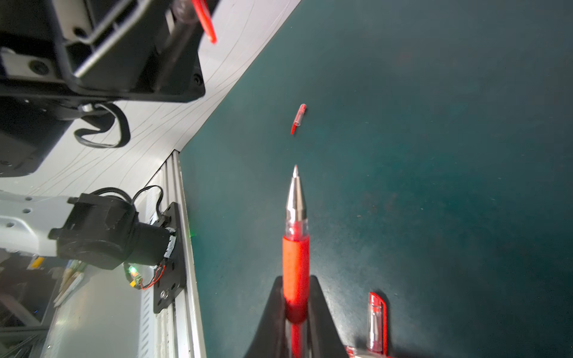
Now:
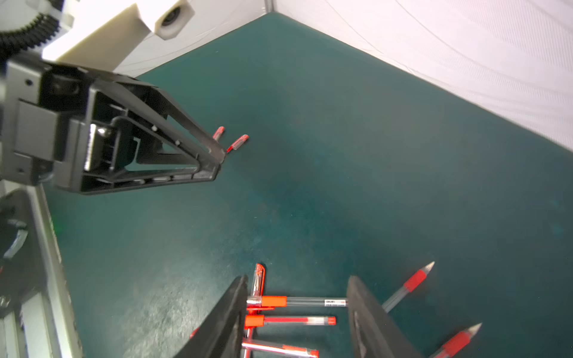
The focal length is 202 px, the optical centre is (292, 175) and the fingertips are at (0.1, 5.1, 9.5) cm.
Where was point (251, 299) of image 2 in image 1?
[369, 357]
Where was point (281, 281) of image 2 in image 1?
[420, 331]
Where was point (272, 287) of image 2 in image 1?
[405, 339]
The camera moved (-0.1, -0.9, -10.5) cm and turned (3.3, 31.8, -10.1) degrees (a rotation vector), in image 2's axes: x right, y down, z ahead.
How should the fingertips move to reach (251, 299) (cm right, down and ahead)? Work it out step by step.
In image 1: (369, 357)
Lens distortion: small
Without the rotation = (369, 357) rotated by (-3.3, -31.8, 10.1) degrees = (219, 379)
Disparity in y = 379 - 299 = 80 px
Pixels from centre = 379 - 175 = 204 px
Depth = (focal length * move down - pixels from centre * move ahead) / disparity = (202 * (-0.9) - 204 * (-10.5)) / 80 = (-181.8 - (-2142)) / 80 = 1960.2 / 80 = 24.5 cm
Right of the camera: about -4.9 cm
Down from the camera: about 14.2 cm
From the fingertips = (right, down, depth) - fingertips = (-4.9, 14.2, 24.5) - (0.1, 5.1, 9.5) = (-5.0, 9.1, 15.0) cm
Between the fingers? no
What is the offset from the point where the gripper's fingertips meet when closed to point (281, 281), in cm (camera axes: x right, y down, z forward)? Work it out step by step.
In image 1: (420, 331)
Lens distortion: small
Without the rotation = (420, 331) rotated by (-3.3, -31.8, 10.1) degrees = (271, 337)
Disparity in y = 337 - 281 = 56 px
Pixels from centre = 337 - 175 = 162 px
Depth = (focal length * move down - pixels from centre * move ahead) / disparity = (202 * (-0.9) - 162 * (-10.5)) / 56 = (-181.8 - (-1701)) / 56 = 1519.2 / 56 = 27.1 cm
Right of the camera: about -1.5 cm
Down from the camera: about 13.4 cm
From the fingertips = (right, down, depth) - fingertips = (-1.5, 13.4, 27.1) - (0.1, 5.1, 9.5) = (-1.6, 8.3, 17.6) cm
Between the fingers? no
